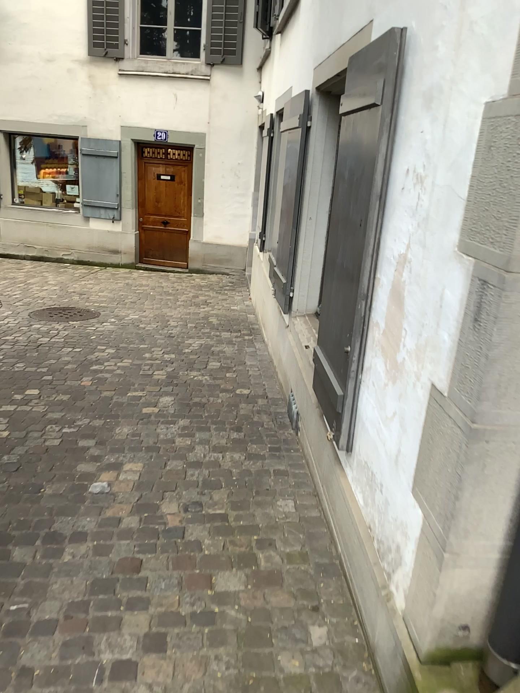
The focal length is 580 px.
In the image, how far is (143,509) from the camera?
2.50m

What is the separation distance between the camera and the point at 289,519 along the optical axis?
8.02ft

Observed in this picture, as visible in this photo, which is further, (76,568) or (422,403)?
(76,568)

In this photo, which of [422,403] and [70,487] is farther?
[70,487]

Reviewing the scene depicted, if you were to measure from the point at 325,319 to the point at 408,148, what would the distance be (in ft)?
2.52

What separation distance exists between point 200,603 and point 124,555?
1.34 ft

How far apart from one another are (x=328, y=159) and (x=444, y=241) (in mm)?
2064

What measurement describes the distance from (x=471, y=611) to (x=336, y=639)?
1.88 ft

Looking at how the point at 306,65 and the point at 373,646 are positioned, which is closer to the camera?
the point at 373,646

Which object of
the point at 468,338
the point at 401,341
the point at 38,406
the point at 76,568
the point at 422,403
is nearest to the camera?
the point at 468,338

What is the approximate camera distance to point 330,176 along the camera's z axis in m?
2.83

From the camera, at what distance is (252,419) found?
3.54 metres

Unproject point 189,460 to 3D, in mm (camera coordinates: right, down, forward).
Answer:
(-359, 628, 2975)

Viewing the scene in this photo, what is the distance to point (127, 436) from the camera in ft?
10.6

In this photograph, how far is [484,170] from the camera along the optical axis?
1215 millimetres

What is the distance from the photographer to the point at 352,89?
2137mm

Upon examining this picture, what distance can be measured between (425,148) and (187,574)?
1620 millimetres

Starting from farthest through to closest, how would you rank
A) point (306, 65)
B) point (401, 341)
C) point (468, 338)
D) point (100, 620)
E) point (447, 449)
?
point (306, 65) → point (100, 620) → point (401, 341) → point (447, 449) → point (468, 338)

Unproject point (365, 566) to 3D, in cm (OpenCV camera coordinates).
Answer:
(35, 75, 191)

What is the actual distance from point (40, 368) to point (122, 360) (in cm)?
60

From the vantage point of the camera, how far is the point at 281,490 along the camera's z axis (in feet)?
8.84

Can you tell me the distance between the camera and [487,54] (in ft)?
4.04

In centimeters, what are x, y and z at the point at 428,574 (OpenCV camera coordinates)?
(42, 59, 143)
